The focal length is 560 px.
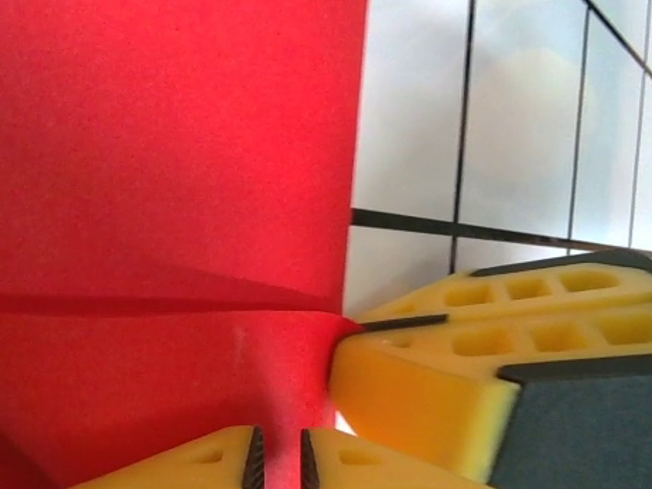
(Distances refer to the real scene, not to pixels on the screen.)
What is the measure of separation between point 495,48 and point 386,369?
117 millimetres

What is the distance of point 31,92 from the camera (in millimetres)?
71

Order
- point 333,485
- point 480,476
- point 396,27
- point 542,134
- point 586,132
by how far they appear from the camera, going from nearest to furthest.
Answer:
point 333,485 < point 480,476 < point 396,27 < point 542,134 < point 586,132

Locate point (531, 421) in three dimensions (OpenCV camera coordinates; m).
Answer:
(0.032, 0.028, 0.089)

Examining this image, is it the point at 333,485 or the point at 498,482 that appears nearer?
the point at 333,485

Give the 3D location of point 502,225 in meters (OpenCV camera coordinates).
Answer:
(0.057, -0.006, 0.189)

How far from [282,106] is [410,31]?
51mm

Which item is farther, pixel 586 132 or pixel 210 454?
pixel 586 132

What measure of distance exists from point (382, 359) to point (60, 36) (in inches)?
3.00

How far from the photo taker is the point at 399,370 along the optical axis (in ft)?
0.337

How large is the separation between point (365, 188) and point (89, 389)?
0.076m

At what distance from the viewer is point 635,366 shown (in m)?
0.088

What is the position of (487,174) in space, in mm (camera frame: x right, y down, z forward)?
(49, -22, 178)

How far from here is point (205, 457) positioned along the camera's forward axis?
79mm

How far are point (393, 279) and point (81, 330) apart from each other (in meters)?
0.083

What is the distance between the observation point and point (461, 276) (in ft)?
0.447

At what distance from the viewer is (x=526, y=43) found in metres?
0.195

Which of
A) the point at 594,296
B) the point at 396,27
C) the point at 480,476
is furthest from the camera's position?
the point at 396,27

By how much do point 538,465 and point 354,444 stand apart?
0.031 meters

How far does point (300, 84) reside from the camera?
0.364 feet

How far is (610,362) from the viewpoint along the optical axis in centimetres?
9.0

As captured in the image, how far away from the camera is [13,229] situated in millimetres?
70
